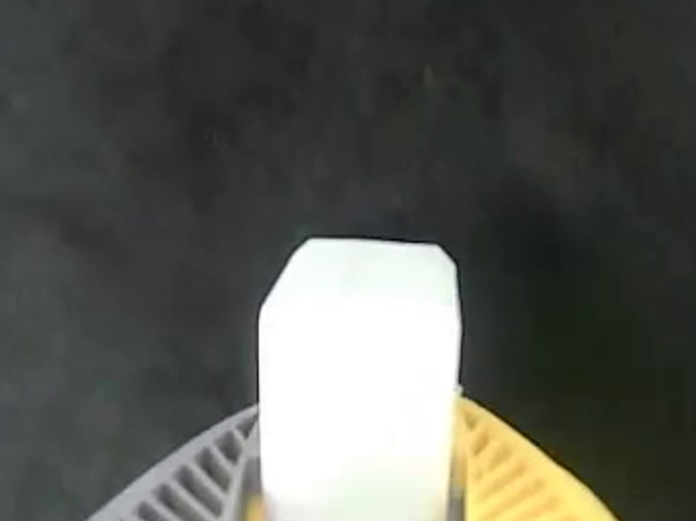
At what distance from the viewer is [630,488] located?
0.12 m

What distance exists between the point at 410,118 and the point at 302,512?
53 millimetres

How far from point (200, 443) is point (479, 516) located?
3.6 centimetres

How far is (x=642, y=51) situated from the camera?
0.12 meters

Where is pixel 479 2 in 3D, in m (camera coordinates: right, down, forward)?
(0.017, -0.033, 0.117)

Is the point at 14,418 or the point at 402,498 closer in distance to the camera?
the point at 402,498

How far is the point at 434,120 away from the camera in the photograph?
0.392ft

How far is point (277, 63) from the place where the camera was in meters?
0.12

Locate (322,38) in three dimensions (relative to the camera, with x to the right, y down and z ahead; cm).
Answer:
(-0.3, -2.9, 11.9)

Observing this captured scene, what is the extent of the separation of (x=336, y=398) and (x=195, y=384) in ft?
0.12

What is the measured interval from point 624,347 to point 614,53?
0.04m

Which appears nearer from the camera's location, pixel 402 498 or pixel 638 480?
pixel 402 498

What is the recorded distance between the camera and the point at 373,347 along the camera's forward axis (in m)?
0.10

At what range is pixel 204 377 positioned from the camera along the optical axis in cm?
12.7

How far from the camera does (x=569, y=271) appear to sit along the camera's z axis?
0.395 feet

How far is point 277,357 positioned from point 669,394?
0.06 m

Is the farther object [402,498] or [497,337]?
[497,337]

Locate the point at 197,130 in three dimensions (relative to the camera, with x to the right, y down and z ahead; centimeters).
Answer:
(-2.0, -1.8, 12.2)

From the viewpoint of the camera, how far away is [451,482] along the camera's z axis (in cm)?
10.8

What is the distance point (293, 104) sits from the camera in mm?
120
